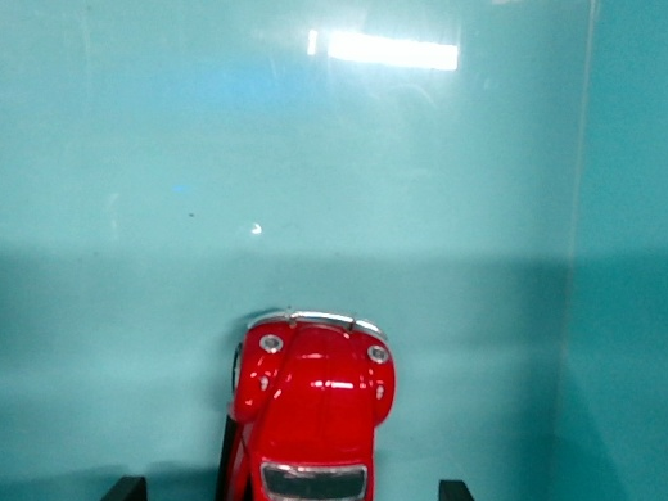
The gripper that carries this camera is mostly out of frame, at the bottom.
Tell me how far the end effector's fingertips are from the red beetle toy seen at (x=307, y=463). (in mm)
About 39mm.

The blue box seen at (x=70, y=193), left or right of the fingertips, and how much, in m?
Looks like 0.058m to the left.

